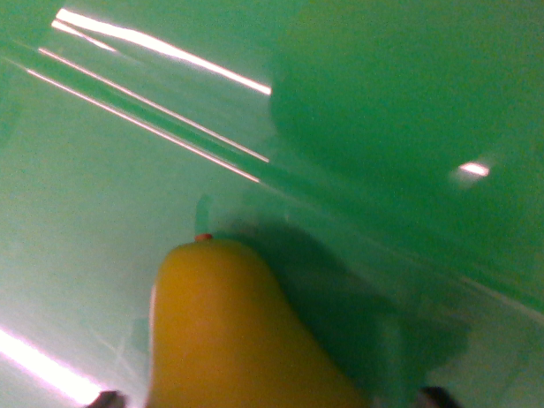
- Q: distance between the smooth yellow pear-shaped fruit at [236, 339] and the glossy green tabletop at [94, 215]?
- 6.8 cm
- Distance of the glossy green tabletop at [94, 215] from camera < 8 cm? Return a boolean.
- false
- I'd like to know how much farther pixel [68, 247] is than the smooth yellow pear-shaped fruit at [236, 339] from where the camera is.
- 4.2 cm
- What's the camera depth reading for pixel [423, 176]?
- 16.1 cm
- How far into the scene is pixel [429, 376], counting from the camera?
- 16.0 cm
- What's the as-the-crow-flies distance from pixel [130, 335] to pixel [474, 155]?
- 11.6 cm
